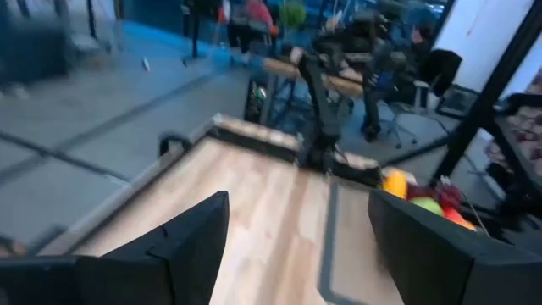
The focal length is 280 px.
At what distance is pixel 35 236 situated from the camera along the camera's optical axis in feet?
4.50

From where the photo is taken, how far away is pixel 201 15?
4.21 m

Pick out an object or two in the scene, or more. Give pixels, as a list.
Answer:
- produce [420,199]

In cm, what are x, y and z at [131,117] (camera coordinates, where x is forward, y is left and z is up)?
(257.6, 133.8, 36.0)

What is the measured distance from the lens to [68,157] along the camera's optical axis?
1.93 m

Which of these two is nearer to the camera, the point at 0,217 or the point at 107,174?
the point at 0,217

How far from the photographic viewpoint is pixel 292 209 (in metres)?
0.69

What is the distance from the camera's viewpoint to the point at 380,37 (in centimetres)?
57.0

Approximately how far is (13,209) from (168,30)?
3.72 m

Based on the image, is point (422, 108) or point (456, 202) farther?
point (422, 108)

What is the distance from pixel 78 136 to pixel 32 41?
1.34m

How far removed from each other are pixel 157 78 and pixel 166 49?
62.17 inches

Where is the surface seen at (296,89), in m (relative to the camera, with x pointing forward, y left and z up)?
(3.174, -0.269, 0.763)

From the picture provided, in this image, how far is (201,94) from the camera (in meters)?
3.40

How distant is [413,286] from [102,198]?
6.374ft

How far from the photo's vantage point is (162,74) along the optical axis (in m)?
3.72

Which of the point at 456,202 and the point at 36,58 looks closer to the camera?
the point at 456,202

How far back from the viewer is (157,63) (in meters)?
4.10
